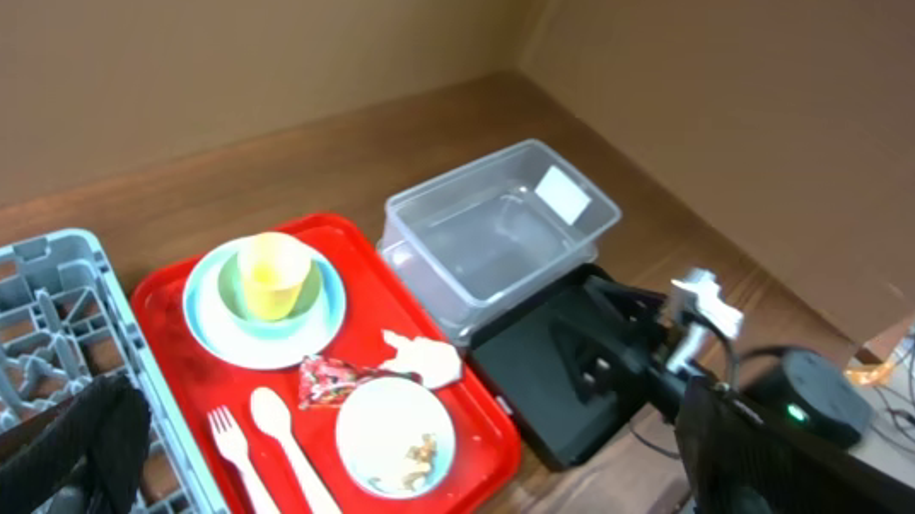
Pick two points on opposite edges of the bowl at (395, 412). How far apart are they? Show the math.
Real size: about 12.1 cm
Opposite edges: (337, 438), (454, 438)
Apparent size = 454 - 337 = 117 px
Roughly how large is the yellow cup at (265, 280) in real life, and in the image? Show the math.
Real size: about 9.2 cm
Opposite edges: (251, 313), (286, 235)
Apparent size = sqrt((286 - 251)^2 + (313 - 235)^2) = 85 px
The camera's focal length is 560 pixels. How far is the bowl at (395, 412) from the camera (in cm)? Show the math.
Distance from the camera = focal length * real size / apparent size = 560 * 12.1 / 117 = 57.9 cm
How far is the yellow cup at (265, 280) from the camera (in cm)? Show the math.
Distance from the camera = focal length * real size / apparent size = 560 * 9.2 / 85 = 60.6 cm
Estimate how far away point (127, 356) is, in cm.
56.8
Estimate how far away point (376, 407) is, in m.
0.594
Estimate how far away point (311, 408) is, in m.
0.591
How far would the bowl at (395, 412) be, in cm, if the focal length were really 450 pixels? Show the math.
Distance from the camera = focal length * real size / apparent size = 450 * 12.1 / 117 = 46.5 cm
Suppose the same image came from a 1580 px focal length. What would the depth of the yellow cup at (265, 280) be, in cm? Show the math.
Distance from the camera = focal length * real size / apparent size = 1580 * 9.2 / 85 = 171.0 cm
